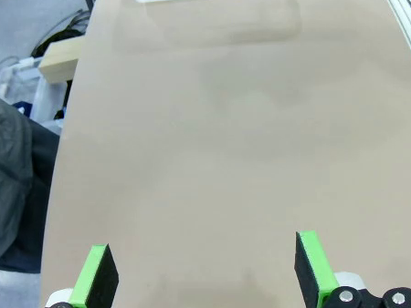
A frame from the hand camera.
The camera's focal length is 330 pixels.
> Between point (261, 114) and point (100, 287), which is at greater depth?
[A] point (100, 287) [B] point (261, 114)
[B] point (261, 114)
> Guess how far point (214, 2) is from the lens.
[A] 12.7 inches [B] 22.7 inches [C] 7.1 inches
[B] 22.7 inches
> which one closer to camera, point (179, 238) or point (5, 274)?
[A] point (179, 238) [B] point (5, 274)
[A] point (179, 238)
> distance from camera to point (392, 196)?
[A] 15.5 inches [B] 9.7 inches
[A] 15.5 inches
